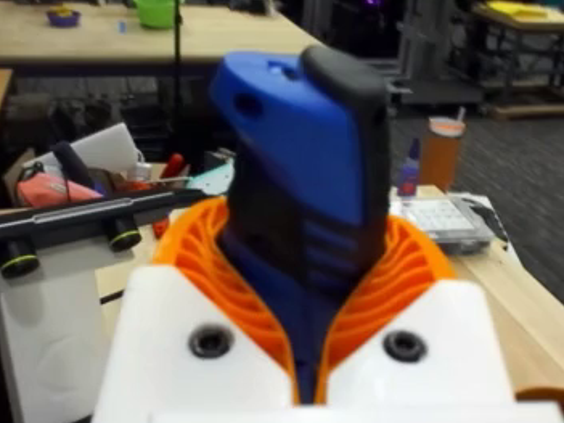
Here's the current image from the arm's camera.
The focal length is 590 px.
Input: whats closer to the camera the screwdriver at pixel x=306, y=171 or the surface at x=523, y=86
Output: screwdriver at pixel x=306, y=171
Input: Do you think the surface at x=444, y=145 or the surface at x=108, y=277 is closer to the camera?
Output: surface at x=108, y=277
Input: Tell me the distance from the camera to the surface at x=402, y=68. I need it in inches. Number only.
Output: 176
